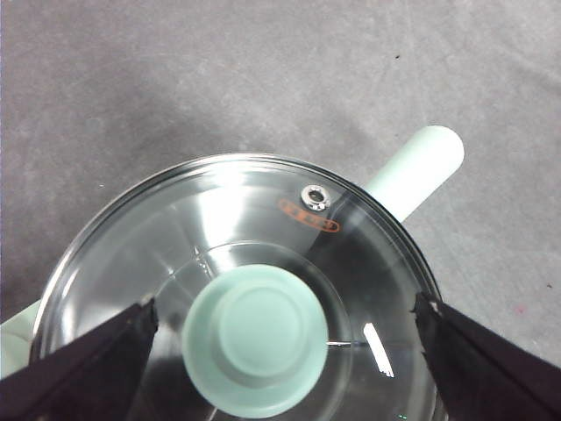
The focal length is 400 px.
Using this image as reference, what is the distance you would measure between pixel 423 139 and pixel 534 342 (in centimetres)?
20.7

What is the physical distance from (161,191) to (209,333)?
67mm

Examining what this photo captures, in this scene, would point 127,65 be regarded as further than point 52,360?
Yes

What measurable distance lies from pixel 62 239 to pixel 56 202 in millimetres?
31

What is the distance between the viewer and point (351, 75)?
38.5 centimetres

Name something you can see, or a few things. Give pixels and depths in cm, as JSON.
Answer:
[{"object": "knob", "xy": [255, 338], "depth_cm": 12.2}]

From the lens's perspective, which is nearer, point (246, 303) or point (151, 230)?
point (246, 303)

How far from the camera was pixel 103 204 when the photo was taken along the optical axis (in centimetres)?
31.0

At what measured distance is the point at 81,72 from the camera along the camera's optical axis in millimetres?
347

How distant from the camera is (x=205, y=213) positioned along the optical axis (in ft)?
0.563

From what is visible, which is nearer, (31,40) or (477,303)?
(477,303)

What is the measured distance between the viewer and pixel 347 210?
0.574 feet

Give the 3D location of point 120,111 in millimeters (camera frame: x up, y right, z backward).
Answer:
(84, -141, -339)

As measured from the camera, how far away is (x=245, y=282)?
0.420 feet

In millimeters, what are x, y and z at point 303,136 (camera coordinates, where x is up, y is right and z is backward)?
(67, 15, -355)

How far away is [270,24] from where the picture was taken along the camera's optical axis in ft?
1.292

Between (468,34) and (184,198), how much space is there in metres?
0.393

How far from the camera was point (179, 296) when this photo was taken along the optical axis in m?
0.170
